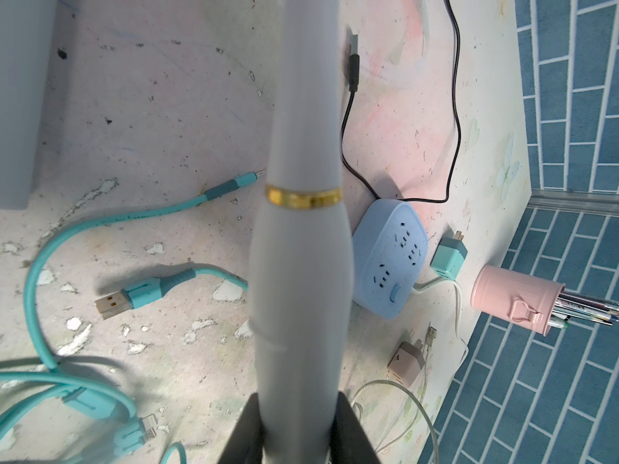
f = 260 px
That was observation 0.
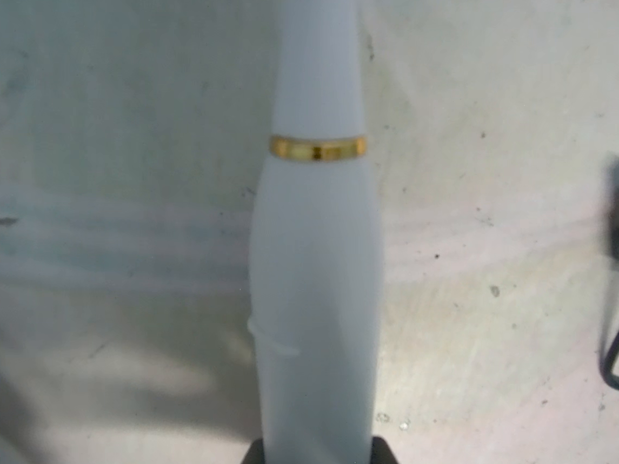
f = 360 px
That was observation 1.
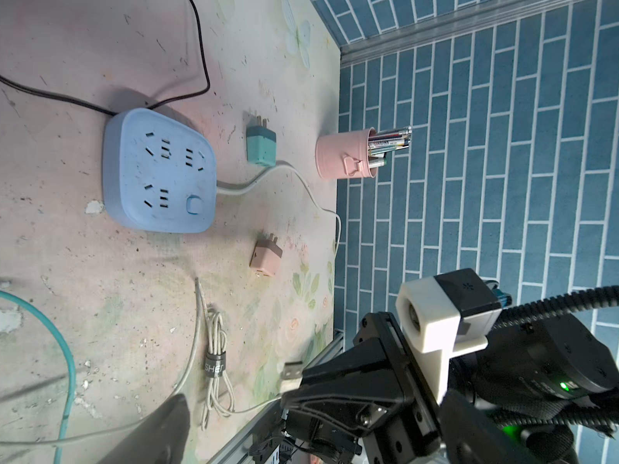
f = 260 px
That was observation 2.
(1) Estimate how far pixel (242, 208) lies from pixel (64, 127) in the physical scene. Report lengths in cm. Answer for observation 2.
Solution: About 19.7 cm, straight-line.
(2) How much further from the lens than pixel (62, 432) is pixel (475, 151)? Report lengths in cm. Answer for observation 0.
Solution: Estimated 26.2 cm.
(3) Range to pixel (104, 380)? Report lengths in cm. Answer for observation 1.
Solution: I'd say 8.2 cm.
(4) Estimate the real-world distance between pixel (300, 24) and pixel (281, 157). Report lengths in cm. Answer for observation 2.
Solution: roughly 24.0 cm
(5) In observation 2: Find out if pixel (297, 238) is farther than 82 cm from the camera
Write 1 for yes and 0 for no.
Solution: 0
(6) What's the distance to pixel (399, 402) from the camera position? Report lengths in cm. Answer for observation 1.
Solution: It's roughly 10.7 cm from the lens.
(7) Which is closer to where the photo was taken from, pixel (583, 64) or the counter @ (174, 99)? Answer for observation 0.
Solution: It's the counter @ (174, 99).
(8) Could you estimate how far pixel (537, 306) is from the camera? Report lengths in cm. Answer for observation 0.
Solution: The camera is 45.7 cm from pixel (537, 306).
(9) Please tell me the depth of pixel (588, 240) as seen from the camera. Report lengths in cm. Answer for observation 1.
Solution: Roughly 10.1 cm from the viewpoint.
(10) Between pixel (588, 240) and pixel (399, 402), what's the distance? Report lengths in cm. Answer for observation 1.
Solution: Best guess: 6.9 cm.
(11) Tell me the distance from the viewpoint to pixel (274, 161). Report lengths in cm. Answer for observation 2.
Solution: About 39.6 cm from the camera.
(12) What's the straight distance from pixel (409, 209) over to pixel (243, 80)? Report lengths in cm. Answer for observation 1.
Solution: About 4.5 cm, straight-line.
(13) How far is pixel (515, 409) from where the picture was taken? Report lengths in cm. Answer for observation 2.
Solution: I'd estimate 17.3 cm.
